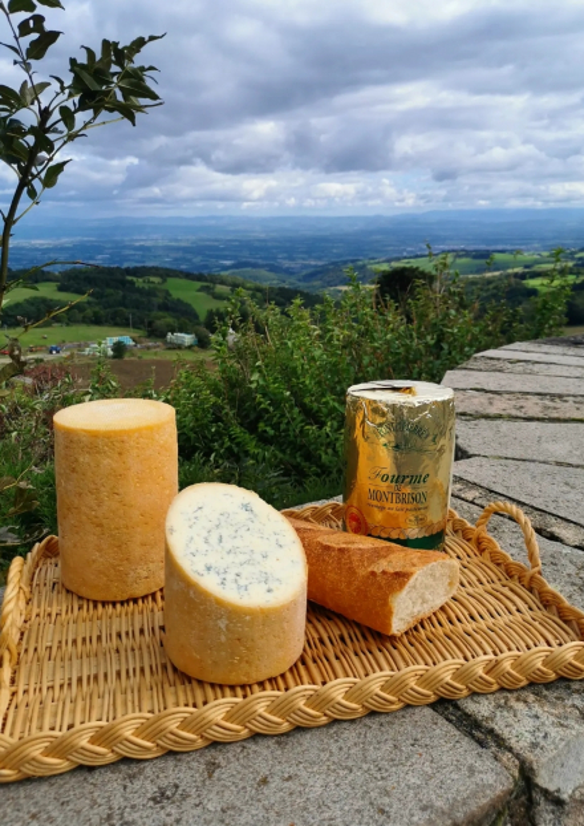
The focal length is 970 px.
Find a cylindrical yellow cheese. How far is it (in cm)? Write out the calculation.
Position in the image: (114, 494)
Endpoints: (109, 598), (120, 399)
Size in the image = √((120 - 109)² + (598 - 399)²) = 199 px
Actual size ≈ 20.0 cm
Distance from the camera = focal length × actual size / size in the image = 970 × 20.0 / 199 = 97.5 cm
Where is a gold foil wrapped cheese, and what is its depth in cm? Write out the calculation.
Position in the image: (398, 461)
Endpoints: (398, 381), (400, 543)
Size in the image = √((400 - 398)² + (543 - 381)²) = 162 px
Actual size ≈ 16.5 cm
Distance from the camera = focal length × actual size / size in the image = 970 × 16.5 / 162 = 98.8 cm
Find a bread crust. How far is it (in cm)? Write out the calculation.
Position in the image: (363, 574)
Endpoints: (290, 522), (445, 600)
Size in the image = √((445 - 290)² + (600 - 522)²) = 174 px
Actual size ≈ 16.8 cm
Distance from the camera = focal length × actual size / size in the image = 970 × 16.8 / 174 = 93.7 cm
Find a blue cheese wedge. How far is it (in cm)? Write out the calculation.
Position in the image: (231, 586)
Endpoints: (218, 485), (244, 681)
Size in the image = √((244 - 218)² + (681 - 485)²) = 198 px
Actual size ≈ 17.5 cm
Distance from the camera = focal length × actual size / size in the image = 970 × 17.5 / 198 = 85.7 cm
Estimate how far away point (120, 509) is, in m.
0.963
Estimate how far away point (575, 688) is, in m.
0.886
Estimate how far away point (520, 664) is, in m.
0.874
